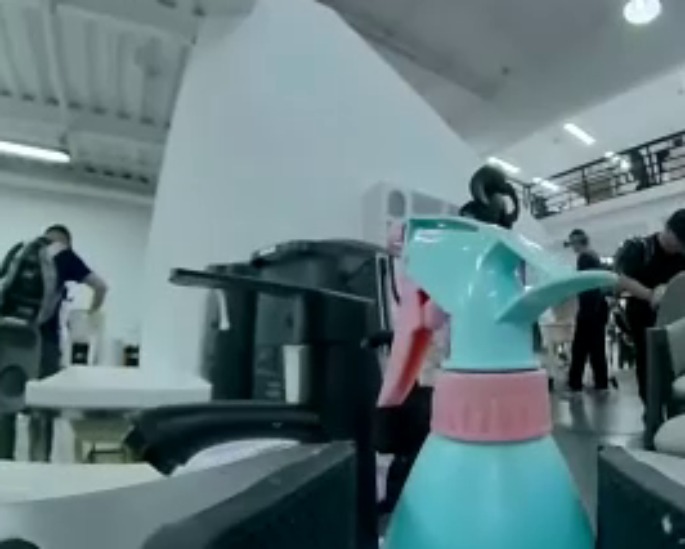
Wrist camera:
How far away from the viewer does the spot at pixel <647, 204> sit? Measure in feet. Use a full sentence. Relative to the camera, the spot at pixel <647, 204> sits at a depth of 14.6 ft.
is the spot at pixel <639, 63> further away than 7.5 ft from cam yes
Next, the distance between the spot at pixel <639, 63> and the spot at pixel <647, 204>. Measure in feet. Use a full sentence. The real-world distance between the spot at pixel <639, 63> and the spot at pixel <647, 204> is approximately 8.0 ft.
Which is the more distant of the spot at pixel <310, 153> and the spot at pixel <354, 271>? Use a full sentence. Between the spot at pixel <354, 271> and the spot at pixel <310, 153>, the one that lies farther from the camera is the spot at pixel <310, 153>.
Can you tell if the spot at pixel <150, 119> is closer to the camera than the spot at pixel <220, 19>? no
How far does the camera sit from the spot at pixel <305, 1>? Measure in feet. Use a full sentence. The range from the camera to the spot at pixel <305, 1> is 10.6 ft.
